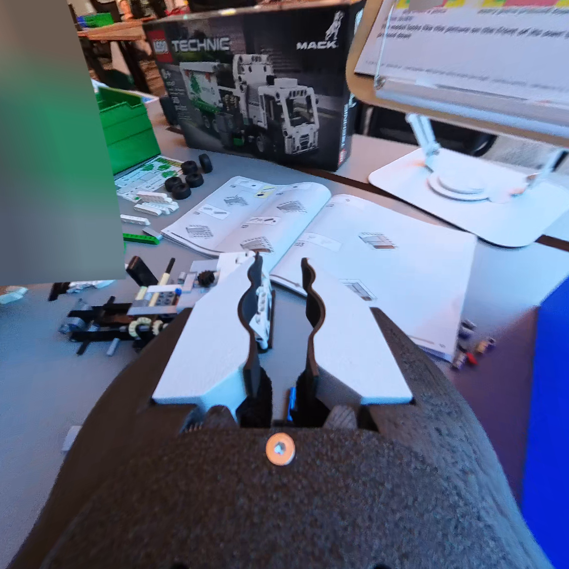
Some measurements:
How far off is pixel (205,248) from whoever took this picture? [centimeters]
31.5 centimeters.
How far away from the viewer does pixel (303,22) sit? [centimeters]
29.4 centimeters from the camera.
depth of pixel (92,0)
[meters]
Its depth is about 3.515 meters.
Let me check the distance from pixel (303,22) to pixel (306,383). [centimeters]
That's roughly 41.6 centimeters.
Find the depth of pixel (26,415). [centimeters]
Pixel (26,415) sits about 20.9 centimeters away.
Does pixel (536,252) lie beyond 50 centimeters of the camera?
Nope
